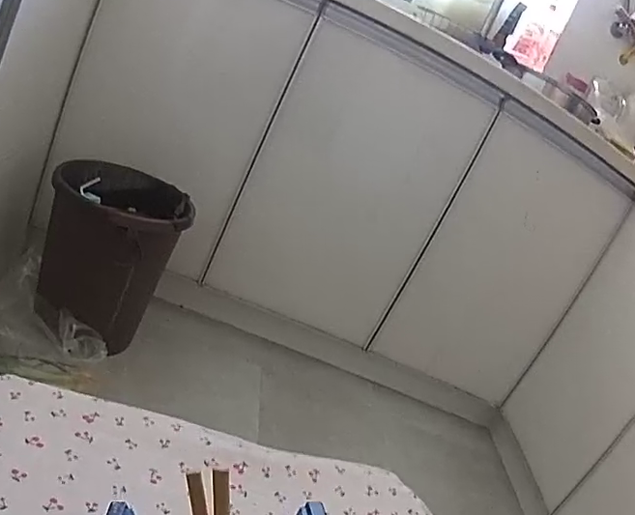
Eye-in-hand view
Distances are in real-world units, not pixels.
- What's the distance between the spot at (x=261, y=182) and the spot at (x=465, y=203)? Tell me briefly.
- About 0.42 meters, straight-line.
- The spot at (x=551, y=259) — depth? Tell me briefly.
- Around 1.29 meters.
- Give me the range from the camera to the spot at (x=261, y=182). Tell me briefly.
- Somewhere near 1.19 meters.
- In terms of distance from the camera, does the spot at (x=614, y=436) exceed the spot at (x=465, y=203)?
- no
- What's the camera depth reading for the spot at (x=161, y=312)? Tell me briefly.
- 1.26 meters.
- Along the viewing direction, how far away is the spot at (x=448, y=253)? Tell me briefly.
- Estimated at 1.28 meters.
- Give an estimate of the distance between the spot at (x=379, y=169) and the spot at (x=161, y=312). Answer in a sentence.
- My estimate is 0.55 meters.
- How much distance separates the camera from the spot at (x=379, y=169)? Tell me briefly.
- Roughly 1.20 meters.
